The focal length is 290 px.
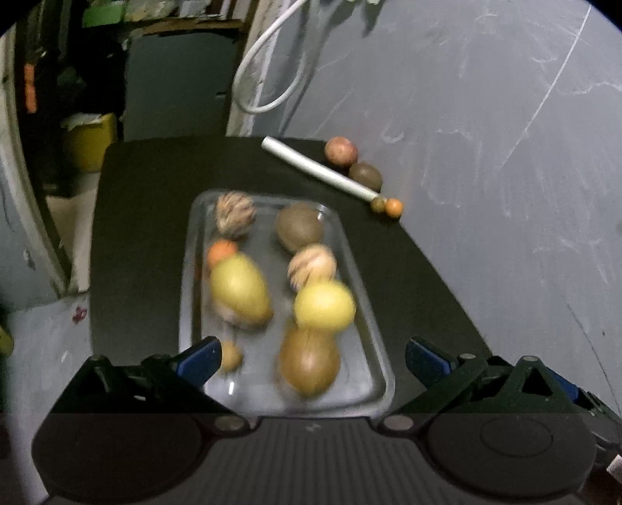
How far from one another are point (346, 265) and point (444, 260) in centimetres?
18.5

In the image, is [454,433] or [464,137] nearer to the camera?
[454,433]

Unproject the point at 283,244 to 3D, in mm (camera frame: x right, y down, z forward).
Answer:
(-41, -32, 366)

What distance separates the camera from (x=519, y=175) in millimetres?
297

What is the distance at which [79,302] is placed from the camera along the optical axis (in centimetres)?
85.7

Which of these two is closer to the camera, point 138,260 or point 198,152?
point 138,260

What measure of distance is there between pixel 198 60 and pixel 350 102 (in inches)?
27.14

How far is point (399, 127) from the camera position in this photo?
0.452 m

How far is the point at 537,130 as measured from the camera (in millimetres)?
256

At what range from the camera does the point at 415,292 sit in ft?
1.293

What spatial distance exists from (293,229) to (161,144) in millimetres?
317

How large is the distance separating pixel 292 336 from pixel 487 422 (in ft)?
0.657

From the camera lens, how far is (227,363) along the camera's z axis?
0.226 meters

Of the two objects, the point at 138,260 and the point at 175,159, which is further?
the point at 175,159

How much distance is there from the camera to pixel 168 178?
37.8cm

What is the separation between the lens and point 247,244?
1.140ft

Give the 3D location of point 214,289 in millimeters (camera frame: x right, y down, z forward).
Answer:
(-92, 19, 251)

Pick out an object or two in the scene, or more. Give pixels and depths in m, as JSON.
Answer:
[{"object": "brown fruit", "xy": [298, 227], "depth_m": 0.339}, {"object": "metal tray", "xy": [267, 349], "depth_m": 0.271}, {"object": "white tube", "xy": [319, 169], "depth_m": 0.481}]
